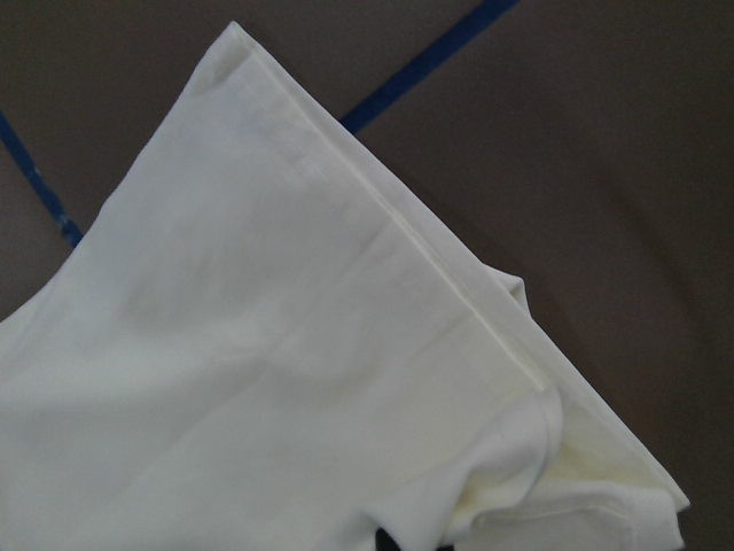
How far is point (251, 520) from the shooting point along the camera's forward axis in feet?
0.93

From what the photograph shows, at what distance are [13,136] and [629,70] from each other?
32.1 centimetres

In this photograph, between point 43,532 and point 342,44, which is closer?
point 342,44

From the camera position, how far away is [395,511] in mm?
165

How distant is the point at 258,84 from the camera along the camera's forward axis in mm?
256

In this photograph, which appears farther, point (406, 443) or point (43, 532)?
point (43, 532)

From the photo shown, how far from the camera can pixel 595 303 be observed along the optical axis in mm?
234

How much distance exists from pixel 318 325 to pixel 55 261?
0.527ft

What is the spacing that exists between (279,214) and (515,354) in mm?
129

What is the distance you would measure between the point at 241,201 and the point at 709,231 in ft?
0.69

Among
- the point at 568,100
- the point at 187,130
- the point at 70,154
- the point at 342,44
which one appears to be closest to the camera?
the point at 568,100

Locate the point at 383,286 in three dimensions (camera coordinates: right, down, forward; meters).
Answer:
(0.007, 0.006, 0.250)

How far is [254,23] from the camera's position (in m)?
0.26

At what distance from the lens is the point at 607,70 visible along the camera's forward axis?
224 millimetres

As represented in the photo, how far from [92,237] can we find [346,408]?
6.60 inches

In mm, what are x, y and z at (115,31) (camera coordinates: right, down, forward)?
(-133, -128, 279)

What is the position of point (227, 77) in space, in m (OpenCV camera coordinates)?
(-0.069, -0.096, 0.261)

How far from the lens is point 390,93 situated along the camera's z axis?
24.5cm

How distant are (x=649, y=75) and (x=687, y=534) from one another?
201 mm

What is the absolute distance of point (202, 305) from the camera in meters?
0.28

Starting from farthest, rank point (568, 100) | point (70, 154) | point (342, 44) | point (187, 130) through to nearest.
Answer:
point (70, 154), point (187, 130), point (342, 44), point (568, 100)

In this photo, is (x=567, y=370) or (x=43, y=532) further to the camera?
(x=43, y=532)

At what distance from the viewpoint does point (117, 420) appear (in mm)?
300
